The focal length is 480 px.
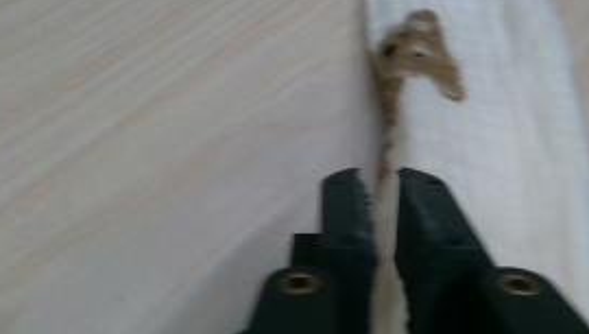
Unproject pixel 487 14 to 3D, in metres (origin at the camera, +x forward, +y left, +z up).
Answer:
(0.174, -0.073, 0.058)

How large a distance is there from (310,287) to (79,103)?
0.135 metres

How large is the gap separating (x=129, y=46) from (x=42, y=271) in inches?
3.43

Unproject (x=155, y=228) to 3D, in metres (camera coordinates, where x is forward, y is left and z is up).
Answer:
(0.149, 0.042, -0.019)

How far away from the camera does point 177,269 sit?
5.62 inches

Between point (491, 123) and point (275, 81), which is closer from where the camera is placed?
point (491, 123)

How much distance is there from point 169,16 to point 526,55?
13.7cm

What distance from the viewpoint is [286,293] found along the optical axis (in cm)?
6.9

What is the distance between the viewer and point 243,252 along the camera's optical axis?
14.4 cm

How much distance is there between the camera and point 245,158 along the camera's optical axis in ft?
0.524

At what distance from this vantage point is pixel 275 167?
15.8 cm

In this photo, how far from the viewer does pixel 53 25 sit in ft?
0.631

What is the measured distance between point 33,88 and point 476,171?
155 millimetres

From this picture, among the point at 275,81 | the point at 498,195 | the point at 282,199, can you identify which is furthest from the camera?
the point at 275,81

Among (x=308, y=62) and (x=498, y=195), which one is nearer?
(x=498, y=195)

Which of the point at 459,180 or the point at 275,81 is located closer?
the point at 459,180

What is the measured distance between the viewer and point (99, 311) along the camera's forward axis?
0.138 metres

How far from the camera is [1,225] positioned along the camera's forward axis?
152 mm

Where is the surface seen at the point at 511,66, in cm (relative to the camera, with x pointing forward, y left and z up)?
(16.3, -7.8, 3.6)

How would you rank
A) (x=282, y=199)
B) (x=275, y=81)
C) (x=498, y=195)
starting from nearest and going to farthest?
(x=498, y=195)
(x=282, y=199)
(x=275, y=81)

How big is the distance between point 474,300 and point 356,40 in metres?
0.131

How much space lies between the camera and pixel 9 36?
19.1cm

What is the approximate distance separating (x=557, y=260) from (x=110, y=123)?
147 millimetres
